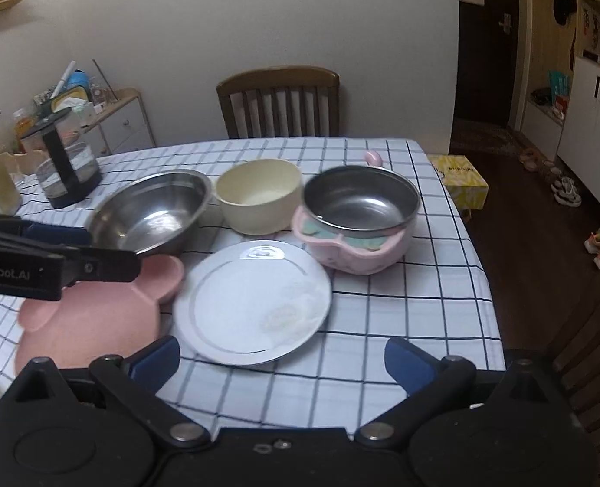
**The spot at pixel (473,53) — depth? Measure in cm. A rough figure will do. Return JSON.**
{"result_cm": 206}

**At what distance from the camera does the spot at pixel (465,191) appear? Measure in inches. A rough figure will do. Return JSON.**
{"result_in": 41}

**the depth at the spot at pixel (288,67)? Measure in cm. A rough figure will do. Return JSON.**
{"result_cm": 103}

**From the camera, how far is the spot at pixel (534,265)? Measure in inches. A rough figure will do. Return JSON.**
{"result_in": 50}

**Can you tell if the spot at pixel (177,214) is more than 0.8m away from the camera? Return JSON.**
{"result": false}

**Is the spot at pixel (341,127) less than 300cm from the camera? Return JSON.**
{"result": true}

